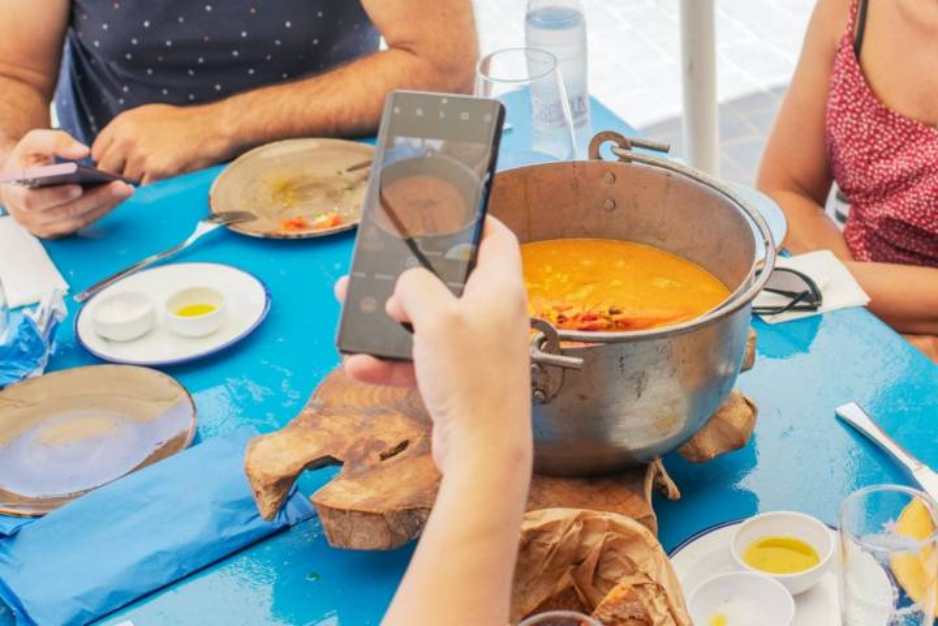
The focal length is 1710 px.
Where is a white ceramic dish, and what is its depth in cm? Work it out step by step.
Position in the image: (160, 337)
Endpoints: (77, 337), (267, 292)
Span in the image = √((267 - 77)² + (337 - 292)²) = 195 px
Physical span ≈ 17.5 cm
Depth = focal length × physical span / span in the image = 1710 × 17.5 / 195 = 153.5 cm
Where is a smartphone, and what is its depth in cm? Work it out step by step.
Position in the image: (420, 209)
Endpoints: (365, 352), (461, 97)
Span in the image = √((461 - 365)² + (352 - 97)²) = 272 px
Physical span ≈ 17.7 cm
Depth = focal length × physical span / span in the image = 1710 × 17.7 / 272 = 111.3 cm
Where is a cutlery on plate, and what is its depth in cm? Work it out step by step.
Position in the image: (172, 251)
Endpoints: (74, 300), (252, 213)
Span in the image = √((252 - 74)² + (300 - 213)²) = 198 px
Physical span ≈ 19.3 cm
Depth = focal length × physical span / span in the image = 1710 × 19.3 / 198 = 166.7 cm
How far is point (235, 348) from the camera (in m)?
1.496
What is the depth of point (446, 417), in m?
1.016
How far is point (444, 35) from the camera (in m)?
1.949
